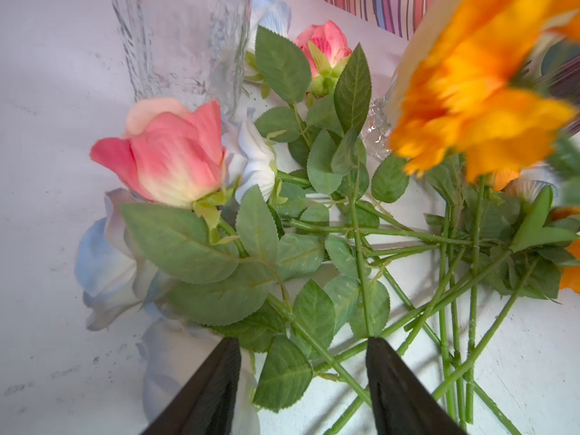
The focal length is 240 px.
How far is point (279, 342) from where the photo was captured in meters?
0.140

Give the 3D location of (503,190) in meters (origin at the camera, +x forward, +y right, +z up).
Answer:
(0.326, 0.300, 0.035)

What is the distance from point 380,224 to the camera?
25.3 centimetres

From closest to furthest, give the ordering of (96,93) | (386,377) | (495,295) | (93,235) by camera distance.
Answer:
(386,377) < (93,235) < (96,93) < (495,295)

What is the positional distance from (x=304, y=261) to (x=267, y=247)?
3.7 cm

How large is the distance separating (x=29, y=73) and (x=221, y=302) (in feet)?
0.741

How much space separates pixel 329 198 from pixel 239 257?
0.123 m

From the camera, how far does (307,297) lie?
0.173m

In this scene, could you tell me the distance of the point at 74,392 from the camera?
0.454ft

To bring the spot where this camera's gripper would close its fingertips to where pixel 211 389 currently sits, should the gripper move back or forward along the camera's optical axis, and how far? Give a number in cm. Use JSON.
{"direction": "back", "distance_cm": 2.4}

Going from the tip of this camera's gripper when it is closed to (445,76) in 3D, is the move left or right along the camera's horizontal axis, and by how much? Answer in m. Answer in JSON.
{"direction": "right", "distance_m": 0.046}

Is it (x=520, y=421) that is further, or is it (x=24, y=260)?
(x=520, y=421)

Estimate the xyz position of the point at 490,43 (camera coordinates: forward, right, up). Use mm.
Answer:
(72, 62, 51)

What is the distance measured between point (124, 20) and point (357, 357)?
0.256 m

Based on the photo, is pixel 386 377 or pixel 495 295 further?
pixel 495 295

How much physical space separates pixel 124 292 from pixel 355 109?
18.5cm

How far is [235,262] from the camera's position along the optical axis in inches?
5.50

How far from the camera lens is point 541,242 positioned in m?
0.278

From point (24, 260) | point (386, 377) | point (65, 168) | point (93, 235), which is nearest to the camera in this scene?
point (386, 377)

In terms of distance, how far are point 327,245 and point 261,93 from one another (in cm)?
17.5

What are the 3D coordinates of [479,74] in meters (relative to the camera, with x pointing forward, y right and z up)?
(0.076, 0.062, 0.044)

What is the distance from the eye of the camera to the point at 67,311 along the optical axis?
0.149 meters

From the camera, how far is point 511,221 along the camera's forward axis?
0.955 ft

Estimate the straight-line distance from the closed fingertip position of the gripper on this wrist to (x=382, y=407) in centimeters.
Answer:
3.2

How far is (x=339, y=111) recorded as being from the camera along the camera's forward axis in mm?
201

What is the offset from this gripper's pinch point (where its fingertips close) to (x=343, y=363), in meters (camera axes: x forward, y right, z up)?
(0.093, 0.037, -0.057)
